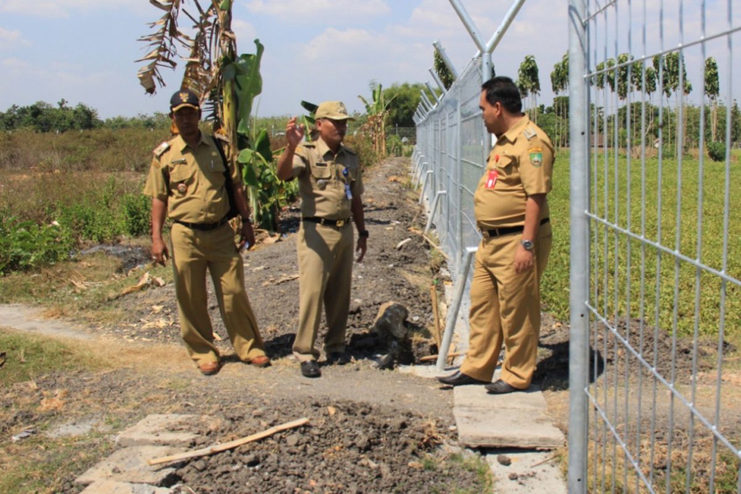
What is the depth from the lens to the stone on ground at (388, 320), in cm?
597.3
